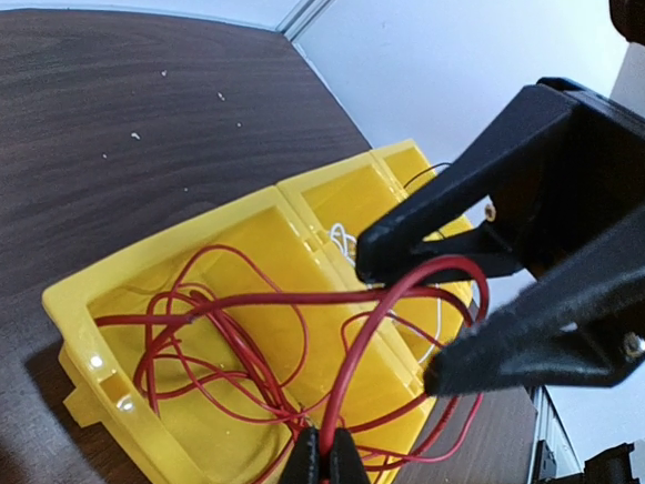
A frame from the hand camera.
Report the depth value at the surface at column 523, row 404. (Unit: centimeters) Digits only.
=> 45.3
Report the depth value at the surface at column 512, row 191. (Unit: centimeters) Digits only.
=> 10.8
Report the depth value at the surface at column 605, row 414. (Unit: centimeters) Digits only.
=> 47.9
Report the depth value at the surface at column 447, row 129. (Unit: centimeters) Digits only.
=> 48.3
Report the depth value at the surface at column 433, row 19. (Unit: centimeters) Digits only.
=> 44.3
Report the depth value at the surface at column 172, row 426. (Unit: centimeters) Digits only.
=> 15.9
